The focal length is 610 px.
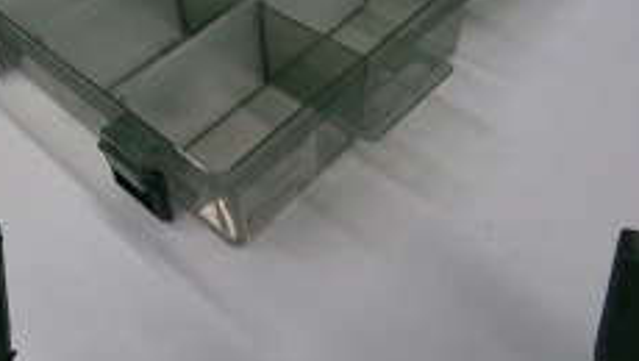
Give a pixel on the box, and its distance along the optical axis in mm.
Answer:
[209, 31], 201 mm

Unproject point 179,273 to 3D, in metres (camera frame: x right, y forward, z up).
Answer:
(-0.046, 0.192, -0.030)

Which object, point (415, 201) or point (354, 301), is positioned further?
point (415, 201)

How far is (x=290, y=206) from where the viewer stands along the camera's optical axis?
209 millimetres

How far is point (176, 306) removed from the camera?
0.184 metres

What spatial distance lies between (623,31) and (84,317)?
23.2 centimetres

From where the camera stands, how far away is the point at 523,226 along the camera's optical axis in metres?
0.203

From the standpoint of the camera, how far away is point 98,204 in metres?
0.209

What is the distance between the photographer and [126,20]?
230 millimetres

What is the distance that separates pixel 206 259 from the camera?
0.195 m

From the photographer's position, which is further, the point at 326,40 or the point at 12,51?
the point at 12,51

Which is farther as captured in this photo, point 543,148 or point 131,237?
point 543,148

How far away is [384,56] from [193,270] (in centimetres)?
9.2

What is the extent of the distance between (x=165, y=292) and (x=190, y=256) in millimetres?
15

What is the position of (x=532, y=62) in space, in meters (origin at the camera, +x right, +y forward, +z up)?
(0.082, 0.249, 0.046)

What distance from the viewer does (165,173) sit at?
0.186 metres

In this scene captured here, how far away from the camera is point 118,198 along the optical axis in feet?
0.692

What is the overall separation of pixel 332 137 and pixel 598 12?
136 mm
